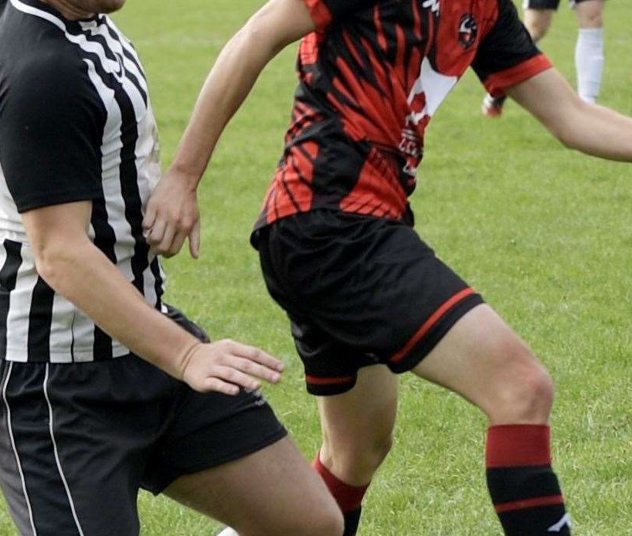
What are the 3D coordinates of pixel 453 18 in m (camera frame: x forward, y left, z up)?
(7.71, -0.32, 0.59)

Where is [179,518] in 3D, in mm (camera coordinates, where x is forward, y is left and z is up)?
(10256, 426, -783)

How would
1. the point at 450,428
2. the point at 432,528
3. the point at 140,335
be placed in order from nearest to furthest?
the point at 140,335, the point at 432,528, the point at 450,428

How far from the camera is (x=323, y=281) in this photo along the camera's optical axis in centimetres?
737

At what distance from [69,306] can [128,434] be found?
313mm

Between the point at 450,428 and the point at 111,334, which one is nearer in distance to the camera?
the point at 111,334

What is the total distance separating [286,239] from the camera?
751 centimetres

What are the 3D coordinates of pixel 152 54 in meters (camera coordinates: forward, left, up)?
(31.65, 1.58, 2.06)

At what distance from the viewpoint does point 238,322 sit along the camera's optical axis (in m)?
14.7

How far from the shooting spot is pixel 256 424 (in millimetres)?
7300

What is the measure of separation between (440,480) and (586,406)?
50.7 inches

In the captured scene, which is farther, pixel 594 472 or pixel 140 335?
pixel 594 472

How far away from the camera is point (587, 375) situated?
1248 centimetres

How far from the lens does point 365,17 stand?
24.8ft

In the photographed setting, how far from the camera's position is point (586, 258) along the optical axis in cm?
1616

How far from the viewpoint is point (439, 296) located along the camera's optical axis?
7.11m

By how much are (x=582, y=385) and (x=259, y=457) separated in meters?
5.14

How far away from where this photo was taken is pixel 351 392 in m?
7.77

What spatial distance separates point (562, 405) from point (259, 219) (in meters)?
4.23

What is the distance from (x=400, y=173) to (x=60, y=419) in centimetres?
116

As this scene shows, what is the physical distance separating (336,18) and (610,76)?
1985 centimetres

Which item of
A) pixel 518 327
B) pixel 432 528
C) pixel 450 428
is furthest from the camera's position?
pixel 518 327

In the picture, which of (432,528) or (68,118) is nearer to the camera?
(68,118)
